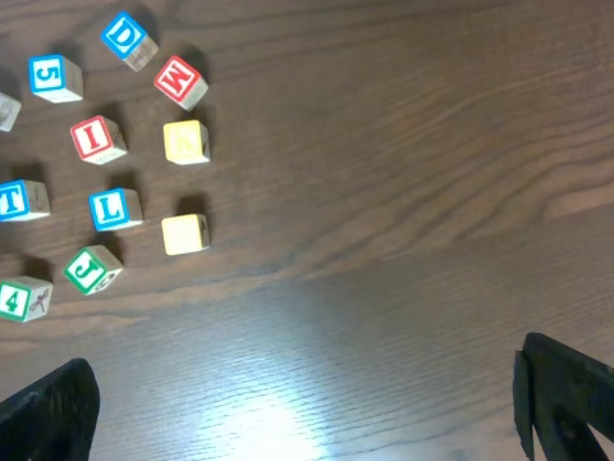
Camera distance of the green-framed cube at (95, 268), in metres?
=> 0.351 m
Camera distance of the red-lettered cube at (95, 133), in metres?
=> 0.349 m
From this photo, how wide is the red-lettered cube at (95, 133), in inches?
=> 1.4 in
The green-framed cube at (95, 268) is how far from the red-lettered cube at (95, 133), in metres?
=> 0.113 m
